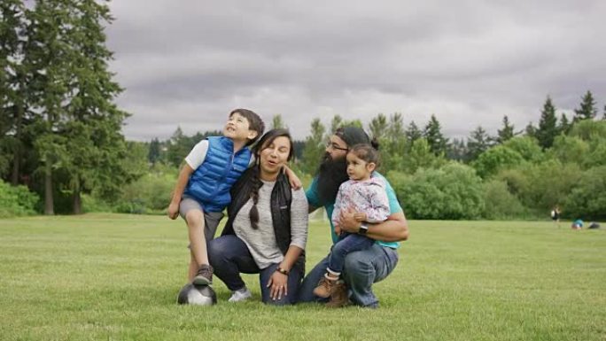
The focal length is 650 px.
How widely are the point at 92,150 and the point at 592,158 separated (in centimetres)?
5829

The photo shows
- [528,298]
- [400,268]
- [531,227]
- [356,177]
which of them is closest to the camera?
[356,177]

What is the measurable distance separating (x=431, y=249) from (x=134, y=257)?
8949 millimetres

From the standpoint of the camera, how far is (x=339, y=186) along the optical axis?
21.2 ft

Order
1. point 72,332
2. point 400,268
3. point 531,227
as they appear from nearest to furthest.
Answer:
1. point 72,332
2. point 400,268
3. point 531,227

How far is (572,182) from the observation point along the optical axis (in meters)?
70.8

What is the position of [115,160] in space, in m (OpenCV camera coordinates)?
(-13.11, -0.68, 45.56)

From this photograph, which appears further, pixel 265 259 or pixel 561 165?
pixel 561 165

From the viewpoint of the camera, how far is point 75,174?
43531 millimetres

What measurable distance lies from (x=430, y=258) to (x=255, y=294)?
28.2 feet

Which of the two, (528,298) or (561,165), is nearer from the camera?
(528,298)

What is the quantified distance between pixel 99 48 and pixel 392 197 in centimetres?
4373

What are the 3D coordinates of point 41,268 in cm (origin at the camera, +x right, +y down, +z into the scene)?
(-412, 155, 1024)

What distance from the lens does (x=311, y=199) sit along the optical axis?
6.75 m

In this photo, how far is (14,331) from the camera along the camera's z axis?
4867 millimetres

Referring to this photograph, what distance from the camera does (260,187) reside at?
21.9 feet

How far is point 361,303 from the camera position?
6391 mm

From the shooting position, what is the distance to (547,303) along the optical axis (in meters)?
6.89

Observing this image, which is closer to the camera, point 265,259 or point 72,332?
point 72,332

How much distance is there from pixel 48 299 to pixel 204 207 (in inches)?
73.5

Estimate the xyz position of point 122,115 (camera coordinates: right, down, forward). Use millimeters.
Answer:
(-12817, -3905, 46281)

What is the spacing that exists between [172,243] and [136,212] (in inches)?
1584

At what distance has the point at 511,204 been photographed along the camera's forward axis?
7112 cm
